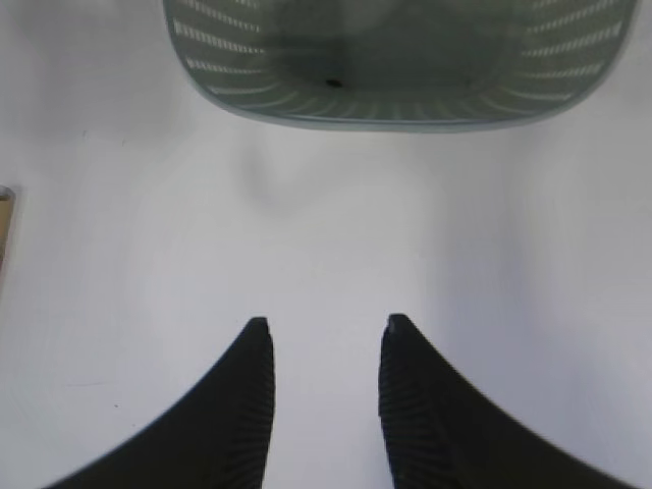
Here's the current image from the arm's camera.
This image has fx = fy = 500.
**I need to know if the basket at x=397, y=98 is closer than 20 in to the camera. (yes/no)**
Yes

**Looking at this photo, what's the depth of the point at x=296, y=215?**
10.4 in

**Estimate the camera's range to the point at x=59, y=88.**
10.6 in

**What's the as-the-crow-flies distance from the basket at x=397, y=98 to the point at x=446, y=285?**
3.9 in

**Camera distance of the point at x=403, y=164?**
10.0 in

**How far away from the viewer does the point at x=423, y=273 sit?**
10.3 in

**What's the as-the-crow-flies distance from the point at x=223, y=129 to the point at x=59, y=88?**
3.6 in

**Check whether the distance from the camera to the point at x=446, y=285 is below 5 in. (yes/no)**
No

